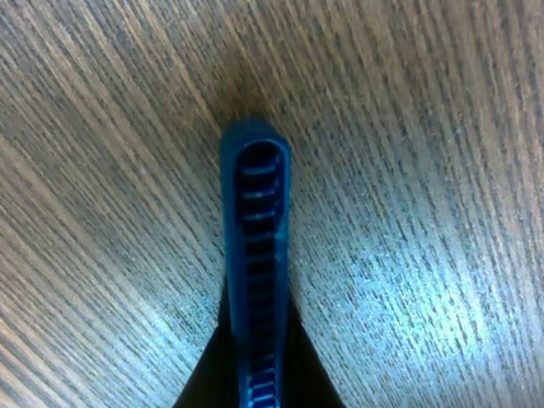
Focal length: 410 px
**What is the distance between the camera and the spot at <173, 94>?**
7.0 centimetres

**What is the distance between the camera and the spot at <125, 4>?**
6.3 centimetres

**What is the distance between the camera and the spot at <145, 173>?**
7.7 centimetres

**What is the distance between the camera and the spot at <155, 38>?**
6.6 centimetres

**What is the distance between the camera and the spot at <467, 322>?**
9.5 centimetres

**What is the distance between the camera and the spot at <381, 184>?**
7.8 centimetres

